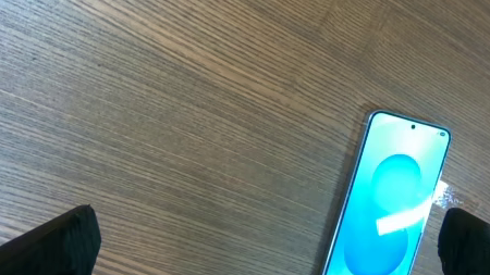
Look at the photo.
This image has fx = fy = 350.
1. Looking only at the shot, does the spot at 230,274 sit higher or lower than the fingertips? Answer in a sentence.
The spot at 230,274 is lower in the shot.
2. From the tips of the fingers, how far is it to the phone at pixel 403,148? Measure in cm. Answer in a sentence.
Right now, the phone at pixel 403,148 is 17.8 centimetres from the gripper tips.
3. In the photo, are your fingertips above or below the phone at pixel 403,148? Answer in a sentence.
The fingertips appear below the phone at pixel 403,148 in the photo.
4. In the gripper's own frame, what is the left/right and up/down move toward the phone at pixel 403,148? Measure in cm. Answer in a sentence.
In the gripper's own frame, pointing the fingers straight at the phone at pixel 403,148 calls for a shift of 9.1 centimetres to the right and 6.7 centimetres down.
